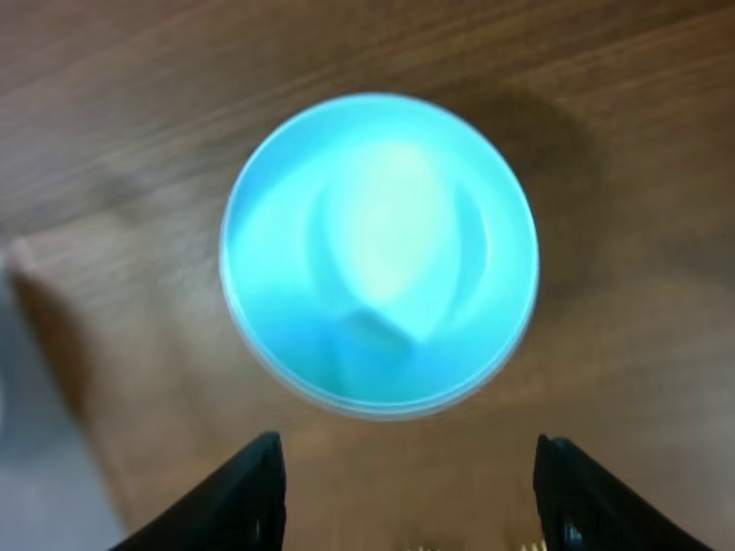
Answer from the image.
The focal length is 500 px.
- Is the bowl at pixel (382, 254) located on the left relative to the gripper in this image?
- Yes.
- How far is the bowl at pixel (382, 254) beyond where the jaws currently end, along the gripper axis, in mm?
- Around 146 mm to go.
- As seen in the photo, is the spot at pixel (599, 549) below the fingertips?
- Yes.
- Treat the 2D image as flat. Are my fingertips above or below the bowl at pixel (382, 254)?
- The fingertips appear below the bowl at pixel (382, 254) in the 2D image.
